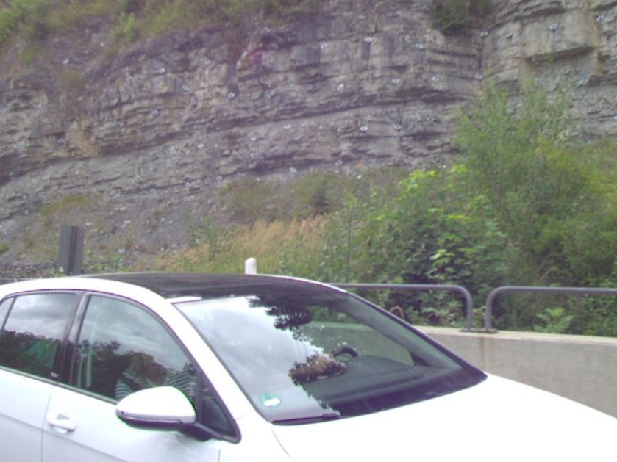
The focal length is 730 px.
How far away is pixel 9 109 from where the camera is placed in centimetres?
3462

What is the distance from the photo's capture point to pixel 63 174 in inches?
1314

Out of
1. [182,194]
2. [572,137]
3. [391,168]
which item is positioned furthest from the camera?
[182,194]

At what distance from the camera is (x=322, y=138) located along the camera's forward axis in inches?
1123

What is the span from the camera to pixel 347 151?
28023 millimetres

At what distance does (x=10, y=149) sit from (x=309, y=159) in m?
15.5

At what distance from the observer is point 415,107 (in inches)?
1119

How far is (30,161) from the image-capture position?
34.5 m

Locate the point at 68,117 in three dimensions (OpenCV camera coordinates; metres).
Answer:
(-11.05, -5.08, 33.95)

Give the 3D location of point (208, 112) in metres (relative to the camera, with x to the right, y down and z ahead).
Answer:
(-4.18, -4.81, 30.93)

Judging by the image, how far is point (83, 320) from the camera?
16.4 feet

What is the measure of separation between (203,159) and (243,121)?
2225 millimetres

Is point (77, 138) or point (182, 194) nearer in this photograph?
point (182, 194)

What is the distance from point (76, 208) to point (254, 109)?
9.07 m

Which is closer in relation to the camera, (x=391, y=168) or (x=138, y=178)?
(x=391, y=168)

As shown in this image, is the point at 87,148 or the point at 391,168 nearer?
the point at 391,168

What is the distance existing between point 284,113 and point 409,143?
5288 millimetres

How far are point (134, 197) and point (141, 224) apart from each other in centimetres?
212

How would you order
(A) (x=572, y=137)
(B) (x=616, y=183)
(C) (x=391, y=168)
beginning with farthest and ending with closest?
(C) (x=391, y=168), (A) (x=572, y=137), (B) (x=616, y=183)

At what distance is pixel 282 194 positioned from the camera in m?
27.7

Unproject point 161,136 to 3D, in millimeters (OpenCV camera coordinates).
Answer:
(-6337, -3972, 31759)

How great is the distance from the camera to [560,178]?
1186 cm

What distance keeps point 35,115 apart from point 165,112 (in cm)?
741
